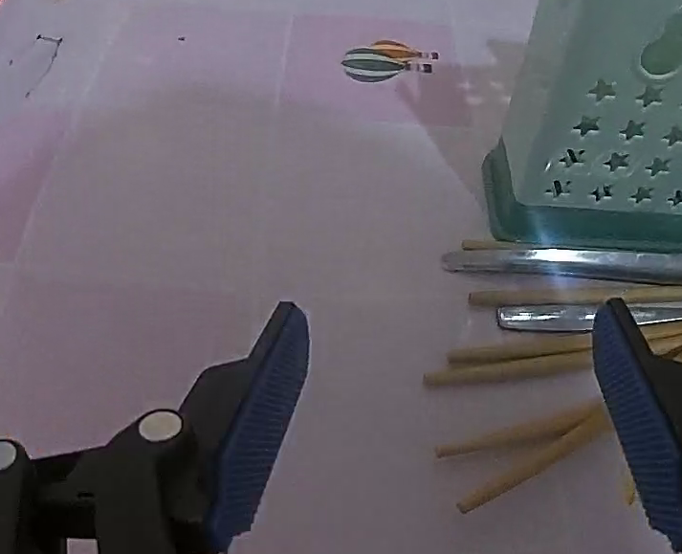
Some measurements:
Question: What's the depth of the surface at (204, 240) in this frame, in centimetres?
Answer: 23.5 cm

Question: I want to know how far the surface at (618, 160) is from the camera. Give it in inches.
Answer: 7.8 in

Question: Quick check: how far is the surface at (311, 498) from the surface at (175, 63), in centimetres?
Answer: 23.5 cm

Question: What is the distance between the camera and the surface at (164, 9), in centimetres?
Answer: 33.3 cm

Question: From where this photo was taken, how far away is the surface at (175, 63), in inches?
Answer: 11.8 in

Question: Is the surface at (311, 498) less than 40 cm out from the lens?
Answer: yes

